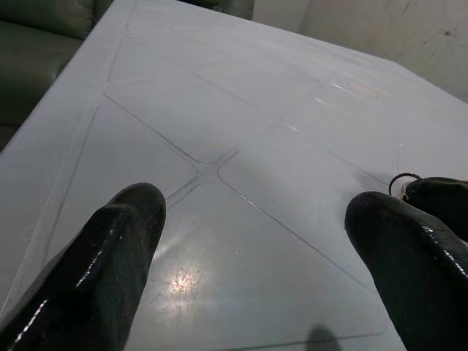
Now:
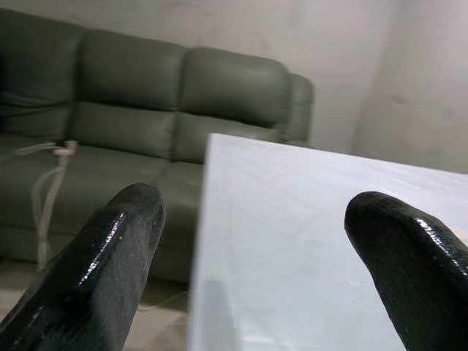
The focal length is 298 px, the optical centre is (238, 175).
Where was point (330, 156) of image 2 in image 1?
[262, 28]
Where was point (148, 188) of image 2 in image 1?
on the gripper
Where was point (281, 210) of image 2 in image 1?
[187, 53]
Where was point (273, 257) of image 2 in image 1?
[161, 82]
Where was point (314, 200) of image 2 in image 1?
[228, 52]
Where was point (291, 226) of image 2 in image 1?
[193, 64]
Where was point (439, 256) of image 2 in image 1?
on the gripper
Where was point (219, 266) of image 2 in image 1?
[87, 79]
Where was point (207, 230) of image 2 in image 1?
[83, 54]
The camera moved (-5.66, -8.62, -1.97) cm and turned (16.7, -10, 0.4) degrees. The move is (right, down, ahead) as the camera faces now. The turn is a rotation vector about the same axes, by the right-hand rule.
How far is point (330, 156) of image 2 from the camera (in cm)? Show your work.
Match in image 1: (262, 28)
Lens distortion: small
Corrected for the turn = (262, 28) rotated by (-16.7, 10, -0.4) degrees = (311, 122)
Shift in y = 122 - 156 = -34 px
Pixels from centre = 122 - 175 = -53 px
Depth = (focal length × move down - pixels from centre × move ahead) / shift = (298 × (-8.62) - (-53) × (-1.97)) / (-34) = (-2568.76 - 104.41) / (-34) = -2673.17 / (-34) = 78.6 cm
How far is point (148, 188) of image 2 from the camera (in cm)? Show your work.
Match in image 1: it moves with the camera, so can't triangulate
Estimated depth ≈ 9.6 cm
